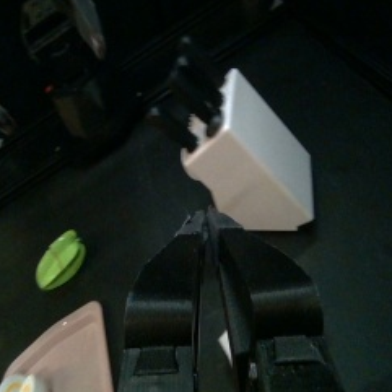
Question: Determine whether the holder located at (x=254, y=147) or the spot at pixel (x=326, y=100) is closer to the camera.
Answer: Looks like the holder located at (x=254, y=147).

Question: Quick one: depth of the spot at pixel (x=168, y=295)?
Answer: The camera is 2.9 inches from the spot at pixel (x=168, y=295).

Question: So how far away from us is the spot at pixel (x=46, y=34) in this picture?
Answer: Maybe 17.0 inches.

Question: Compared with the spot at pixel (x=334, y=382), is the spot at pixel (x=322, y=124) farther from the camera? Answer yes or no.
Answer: Yes

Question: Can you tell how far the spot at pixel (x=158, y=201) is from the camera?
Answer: Maybe 15.4 inches.

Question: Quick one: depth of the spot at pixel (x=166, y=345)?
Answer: Around 2.8 inches.

